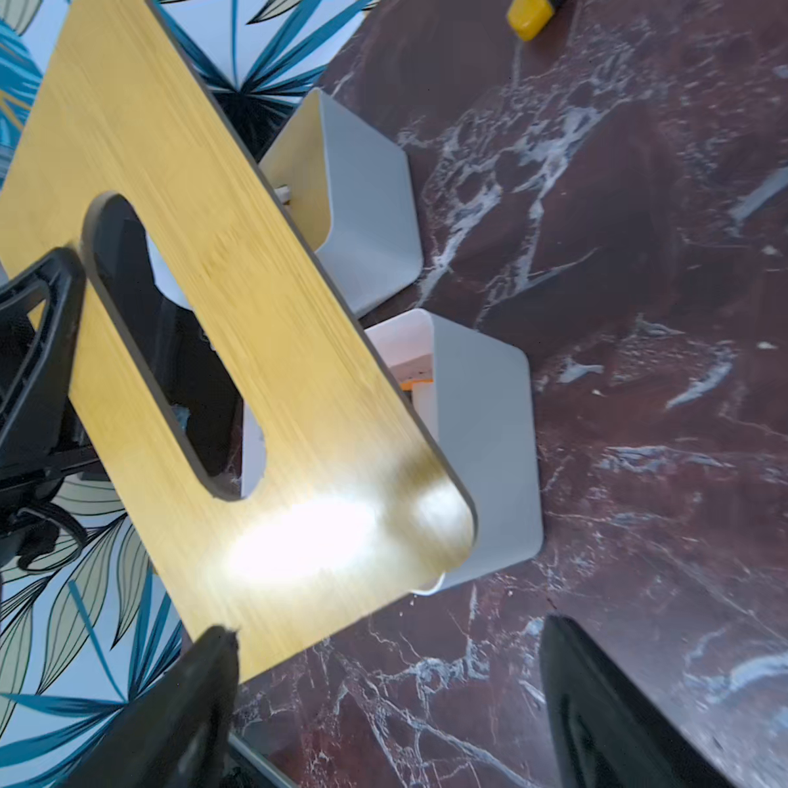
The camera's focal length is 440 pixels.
- How far apart sideways are the gripper tips and the tissue box at pixel 477,422, and in what direction? [m] Digits only. Positive means right.
= 0.05
- On which side, left or right, of the fingers is the yellow slotted lid at pixel 232,341?
= left
- How far must the end effector move forward until its tips are level with the tissue box at pixel 477,422? [m] Digits only.
= 0.13
